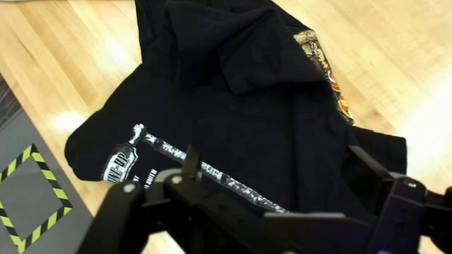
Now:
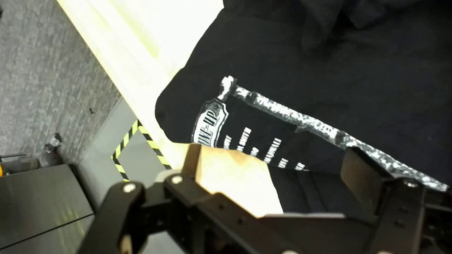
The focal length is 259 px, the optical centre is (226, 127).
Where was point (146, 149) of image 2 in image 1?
[38, 180]
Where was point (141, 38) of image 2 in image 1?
[74, 84]
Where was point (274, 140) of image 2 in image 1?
hidden
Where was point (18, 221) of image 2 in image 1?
out of view
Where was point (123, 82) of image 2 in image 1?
[46, 124]
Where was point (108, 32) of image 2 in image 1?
[34, 69]
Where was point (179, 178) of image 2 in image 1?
on the gripper
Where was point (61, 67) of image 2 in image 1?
out of view
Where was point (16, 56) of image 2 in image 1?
out of view
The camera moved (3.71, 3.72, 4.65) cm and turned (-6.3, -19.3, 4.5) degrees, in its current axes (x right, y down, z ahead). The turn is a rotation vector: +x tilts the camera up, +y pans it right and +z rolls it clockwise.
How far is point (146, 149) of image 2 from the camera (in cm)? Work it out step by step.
Same point in image 1: (38, 180)
Lens distortion: small
Without the rotation = (38, 180) rotated by (6.3, 19.3, -4.5) degrees = (153, 154)
Disparity in x = 153 − 146 = 7 px, too small to triangulate
Depth ≈ 173.1 cm
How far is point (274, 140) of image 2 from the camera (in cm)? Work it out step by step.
Same point in image 1: hidden, so can't triangulate
Depth ≈ 27.4 cm
